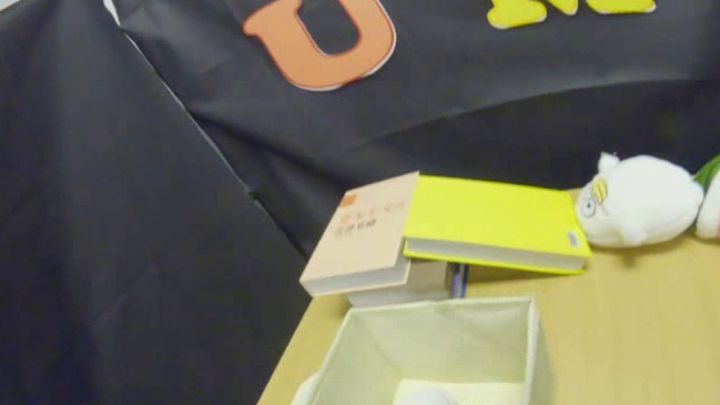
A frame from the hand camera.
1. I'd like the distance from the camera to the spot at x=622, y=360. (in millimetres) Number only.
285
2. Quick one: depth of the spot at x=527, y=195, in millimetres? Number only.
529
3. depth check: the open cream fabric storage box @ x=440, y=334 vs the white plush toy @ x=639, y=199, which is farther
white plush toy
4. What distance is the spot at x=681, y=344 from the camera at, in millimetres? Number only.
252
